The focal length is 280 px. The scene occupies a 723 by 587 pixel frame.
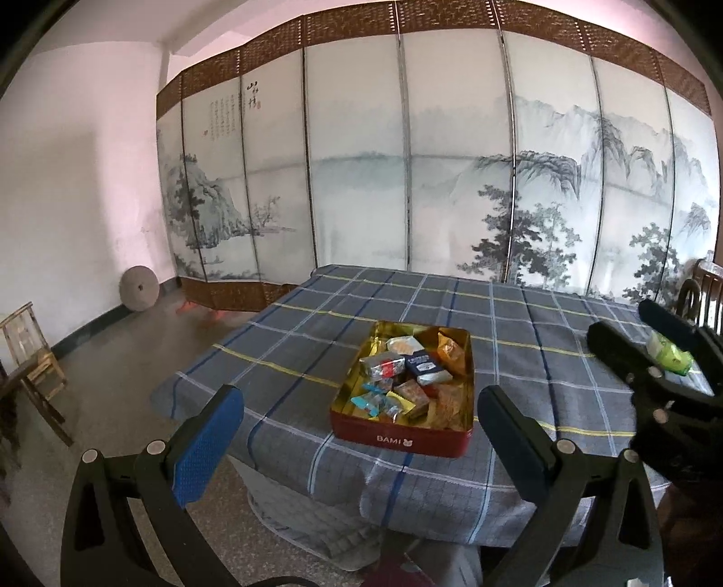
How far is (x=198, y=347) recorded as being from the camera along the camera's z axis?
5.417 feet

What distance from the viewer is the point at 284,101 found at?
1142 mm

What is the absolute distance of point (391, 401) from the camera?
35.2 centimetres

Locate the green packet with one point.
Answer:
(670, 354)

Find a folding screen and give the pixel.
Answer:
[452, 158]

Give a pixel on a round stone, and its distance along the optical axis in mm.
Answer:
(139, 289), 2139 mm

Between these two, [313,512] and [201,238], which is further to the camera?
[201,238]

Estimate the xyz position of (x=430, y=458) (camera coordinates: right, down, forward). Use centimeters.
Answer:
(8.5, 18.4, 29.4)

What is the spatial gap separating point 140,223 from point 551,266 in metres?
3.439

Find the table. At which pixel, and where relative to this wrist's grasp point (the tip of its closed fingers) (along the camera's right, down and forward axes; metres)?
(316, 343), offset (-0.084, 0.036, 0.406)

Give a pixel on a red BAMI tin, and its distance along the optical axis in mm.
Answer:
(401, 440), 298 mm

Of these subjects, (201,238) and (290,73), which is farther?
(201,238)

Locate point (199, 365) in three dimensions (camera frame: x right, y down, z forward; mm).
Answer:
(-312, 113, 470)

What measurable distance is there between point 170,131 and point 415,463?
2346 millimetres

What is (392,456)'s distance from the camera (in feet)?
0.990

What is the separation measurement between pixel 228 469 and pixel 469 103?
5.897 ft

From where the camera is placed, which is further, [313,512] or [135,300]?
[135,300]

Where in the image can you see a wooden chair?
[47,367]

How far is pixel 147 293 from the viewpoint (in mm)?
2216

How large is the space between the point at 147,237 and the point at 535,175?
130.19 inches

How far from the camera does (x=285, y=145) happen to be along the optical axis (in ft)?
4.130

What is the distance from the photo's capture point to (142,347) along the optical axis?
5.360 ft

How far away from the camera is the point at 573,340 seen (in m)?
0.477
